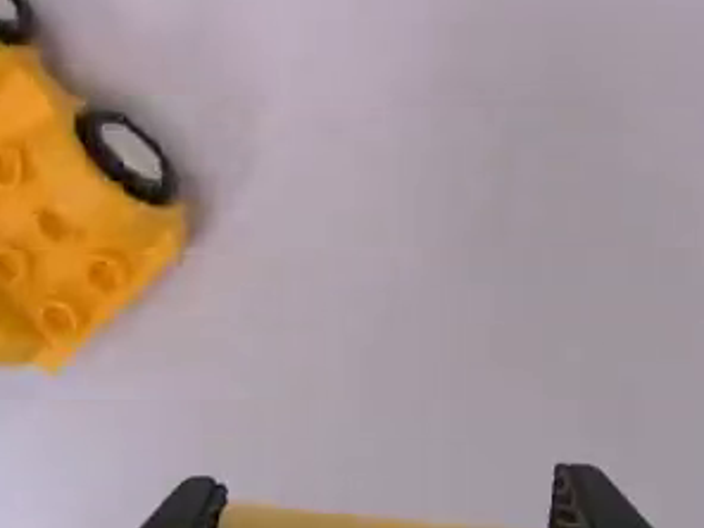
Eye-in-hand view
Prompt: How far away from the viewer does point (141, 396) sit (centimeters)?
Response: 24.5 centimeters

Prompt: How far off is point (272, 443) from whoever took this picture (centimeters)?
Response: 24.3 centimeters

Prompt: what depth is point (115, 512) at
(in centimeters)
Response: 25.7 centimeters

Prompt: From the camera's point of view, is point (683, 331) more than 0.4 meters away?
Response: no

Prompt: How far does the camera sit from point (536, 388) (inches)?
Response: 8.9 inches

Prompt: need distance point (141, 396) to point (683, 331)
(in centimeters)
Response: 13.5 centimeters

